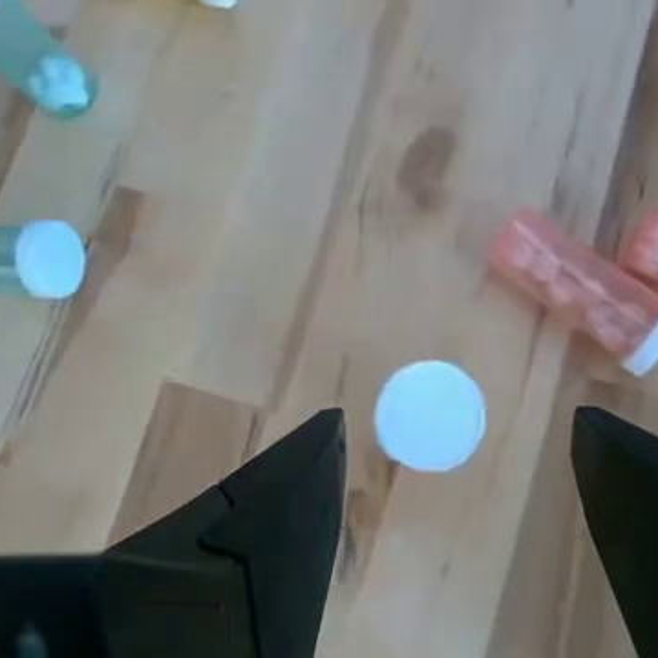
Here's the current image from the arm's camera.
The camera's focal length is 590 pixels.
If you stuck a marker halfway between the pink bottle at (633, 318) and the white cap at (430, 404), which side of the marker would the white cap at (430, 404) be on, right or left?
Left
If a robot wrongly reported which side of the white cap at (430, 404) the pink bottle at (633, 318) is on, what did it report, right or left?
Left
